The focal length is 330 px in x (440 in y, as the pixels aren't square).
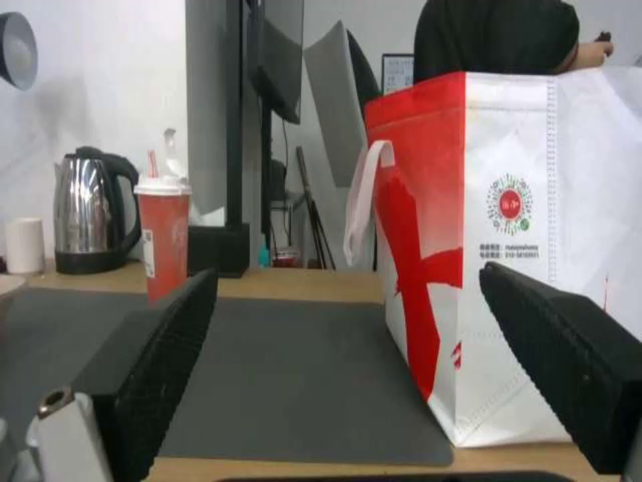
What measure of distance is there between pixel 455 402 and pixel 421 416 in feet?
0.186

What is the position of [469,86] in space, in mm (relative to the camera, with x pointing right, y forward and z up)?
(145, 317, 116)

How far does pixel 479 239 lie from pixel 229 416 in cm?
30.3

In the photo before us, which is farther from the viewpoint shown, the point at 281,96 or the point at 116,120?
the point at 281,96

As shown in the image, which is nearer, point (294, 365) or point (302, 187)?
point (294, 365)

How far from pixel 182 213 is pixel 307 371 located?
0.948ft

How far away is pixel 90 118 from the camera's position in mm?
899

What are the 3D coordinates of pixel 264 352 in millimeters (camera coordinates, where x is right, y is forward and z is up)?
(-89, 495, -125)

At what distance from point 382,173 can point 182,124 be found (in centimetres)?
70.7

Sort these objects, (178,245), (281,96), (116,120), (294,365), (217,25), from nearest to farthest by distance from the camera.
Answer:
(294,365) < (178,245) < (116,120) < (217,25) < (281,96)

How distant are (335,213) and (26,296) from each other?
9.427 ft

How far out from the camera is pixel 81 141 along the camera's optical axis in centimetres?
91.0

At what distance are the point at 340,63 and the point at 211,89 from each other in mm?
927

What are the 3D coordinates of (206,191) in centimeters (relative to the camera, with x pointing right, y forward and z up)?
(-36.8, 102.5, 12.2)

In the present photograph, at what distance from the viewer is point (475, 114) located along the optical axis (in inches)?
12.53

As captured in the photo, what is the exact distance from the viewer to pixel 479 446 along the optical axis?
338mm

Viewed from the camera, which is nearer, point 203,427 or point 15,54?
point 203,427

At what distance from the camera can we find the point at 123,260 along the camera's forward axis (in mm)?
878

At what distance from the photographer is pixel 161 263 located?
53.1 cm

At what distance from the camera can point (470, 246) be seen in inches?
12.71

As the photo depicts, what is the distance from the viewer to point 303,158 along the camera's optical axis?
3202mm

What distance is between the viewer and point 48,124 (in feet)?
2.966

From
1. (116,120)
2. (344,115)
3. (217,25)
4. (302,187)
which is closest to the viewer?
(116,120)
